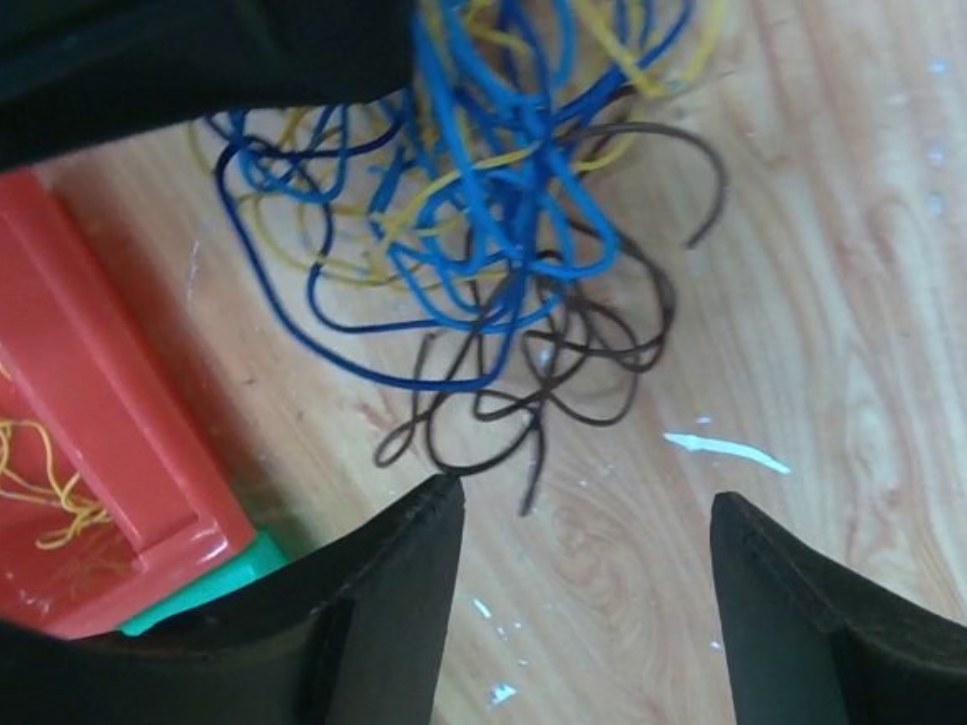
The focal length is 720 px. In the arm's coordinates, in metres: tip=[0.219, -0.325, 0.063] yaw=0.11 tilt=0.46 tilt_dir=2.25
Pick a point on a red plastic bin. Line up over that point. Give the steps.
Red plastic bin: at (2, 338)
Going straight down, the gripper lands at: (637, 393)
Offset right in the image: about -0.149 m
Offset up in the image: about 0.017 m
Image right, in the arm's axes = (cos(yaw), sin(yaw)) = (cos(0.11), sin(0.11)) = (0.994, 0.110)
Image up, in the arm's axes = (-sin(yaw), cos(yaw)) = (-0.110, 0.994)
Move = offset right * image right + offset up * image up = -0.149 * (0.994, 0.110) + 0.017 * (-0.110, 0.994) = (-0.150, 0.001) m
Target = tip + move = (0.219, -0.325) + (-0.150, 0.001) = (0.069, -0.324) m
Distance to move = sqrt((-0.150)^2 + 0.001^2) = 0.150 m
Lined up before moving (within 0.02 m)? 0.150 >= 0.02, so no
